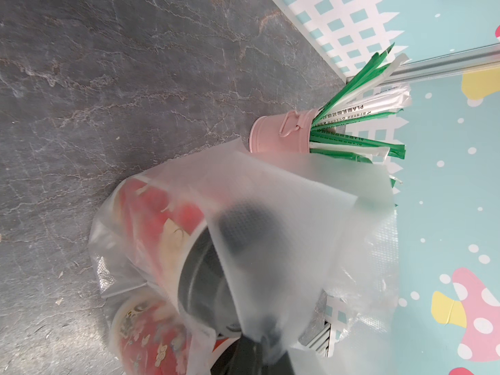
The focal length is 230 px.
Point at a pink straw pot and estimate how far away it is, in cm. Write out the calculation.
Pixel: (278, 133)
Endpoints: (283, 152), (284, 114)
Apparent size = sqrt((284 - 283)^2 + (152 - 114)^2) = 38 px
Real size ≈ 5.7 cm
Distance from the camera = focal length * real size / apparent size = 230 * 5.7 / 38 = 34.5 cm
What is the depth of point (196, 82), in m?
0.301
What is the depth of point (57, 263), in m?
0.213
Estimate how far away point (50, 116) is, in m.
0.199
